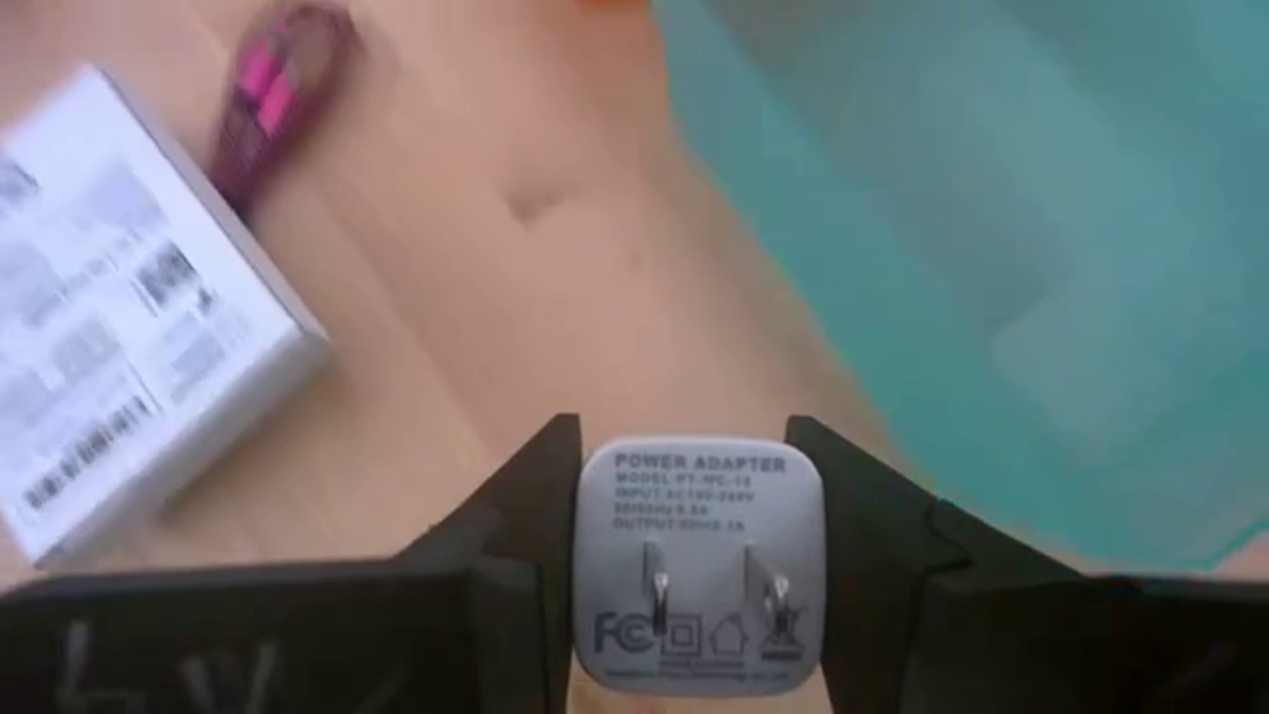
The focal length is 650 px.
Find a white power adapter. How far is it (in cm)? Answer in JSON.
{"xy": [698, 534], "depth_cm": 8.0}
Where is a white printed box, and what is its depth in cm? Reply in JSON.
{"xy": [165, 338], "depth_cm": 16.4}
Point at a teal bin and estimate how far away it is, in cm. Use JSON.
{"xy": [984, 159], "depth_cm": 21.8}
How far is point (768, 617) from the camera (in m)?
0.08
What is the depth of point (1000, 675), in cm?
5.3
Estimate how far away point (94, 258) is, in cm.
17.3
